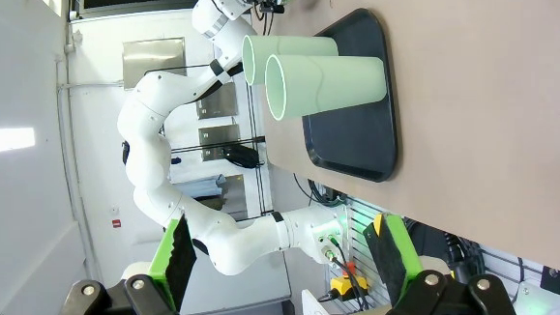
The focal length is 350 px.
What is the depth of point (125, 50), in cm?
404.6
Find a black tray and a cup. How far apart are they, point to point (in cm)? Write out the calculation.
Black tray: at (351, 141), depth ≈ 60.6 cm
Cup: at (305, 86), depth ≈ 42.8 cm
Offset in the image plane ≈ 12.2 cm
Depth offset = 60.6 − 42.8 = 17.8 cm
Straight-line distance = √(offset in the image plane² + depth offset²) = √(12.2² + 17.8²) = 21.6 cm
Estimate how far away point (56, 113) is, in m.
3.434
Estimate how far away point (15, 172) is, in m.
2.298
